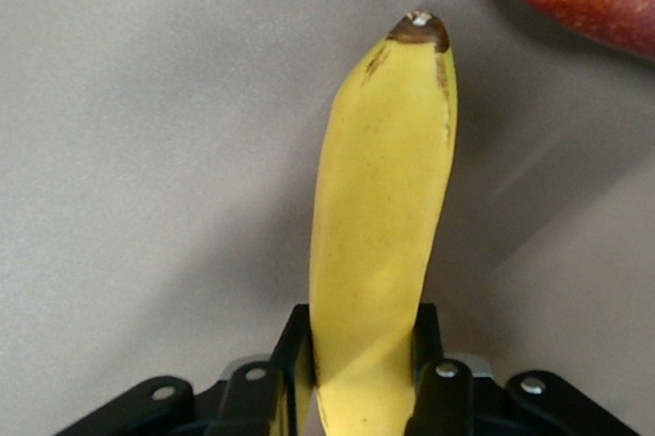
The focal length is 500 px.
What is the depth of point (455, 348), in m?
0.182
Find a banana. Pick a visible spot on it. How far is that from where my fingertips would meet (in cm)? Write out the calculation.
Where the fingertips would meet: pixel (365, 333), depth: about 16.4 cm
Banana: pixel (387, 149), depth: about 12.2 cm
Ahead = object depth - fingertip depth = 12.2 - 16.4 = -4.2 cm
Right of the fingertips: about 0.8 cm
Down from the fingertips: about -6.1 cm
Distance = sqrt(ahead^2 + right^2 + down^2) = sqrt((-4.2)^2 + 0.8^2 + (-6.1)^2) = 7.4 cm
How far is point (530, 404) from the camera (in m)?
0.102
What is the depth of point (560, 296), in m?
0.179
